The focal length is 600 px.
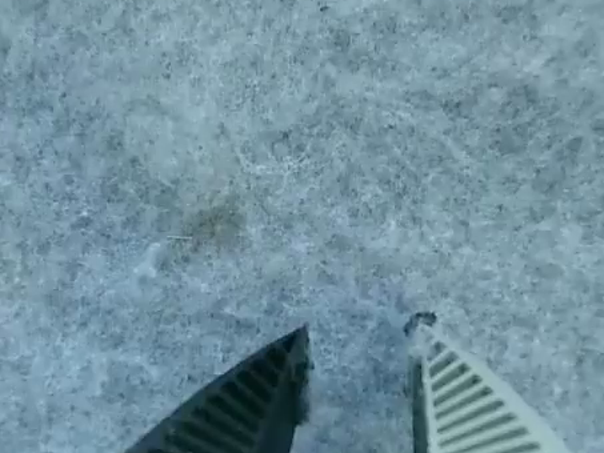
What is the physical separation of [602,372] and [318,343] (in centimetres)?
5.9

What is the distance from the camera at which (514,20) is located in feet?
0.428

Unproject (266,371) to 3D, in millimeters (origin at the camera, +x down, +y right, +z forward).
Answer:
(28, -7, 114)

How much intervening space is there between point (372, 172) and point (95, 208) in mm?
68

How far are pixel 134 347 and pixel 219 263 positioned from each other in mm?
29

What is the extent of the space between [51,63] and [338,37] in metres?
0.073

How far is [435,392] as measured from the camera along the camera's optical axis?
0.102m

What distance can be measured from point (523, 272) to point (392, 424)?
0.139ft

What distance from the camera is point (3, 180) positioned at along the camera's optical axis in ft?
0.515

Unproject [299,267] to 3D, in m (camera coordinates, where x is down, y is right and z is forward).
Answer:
(0.009, -0.001, 0.135)

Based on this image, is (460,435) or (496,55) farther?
(496,55)

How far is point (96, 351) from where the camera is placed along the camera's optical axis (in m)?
0.145

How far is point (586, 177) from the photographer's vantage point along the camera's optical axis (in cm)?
12.3

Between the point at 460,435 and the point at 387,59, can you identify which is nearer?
the point at 460,435

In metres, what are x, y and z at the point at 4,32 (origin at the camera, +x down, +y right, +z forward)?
(-0.050, -0.076, 0.162)

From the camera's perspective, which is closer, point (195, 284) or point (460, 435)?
point (460, 435)

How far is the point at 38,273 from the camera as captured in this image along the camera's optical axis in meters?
0.151

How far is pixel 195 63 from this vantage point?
0.147 metres

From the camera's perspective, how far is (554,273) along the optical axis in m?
0.122

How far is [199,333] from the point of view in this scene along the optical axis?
0.139 m

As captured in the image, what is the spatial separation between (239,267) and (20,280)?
0.057m
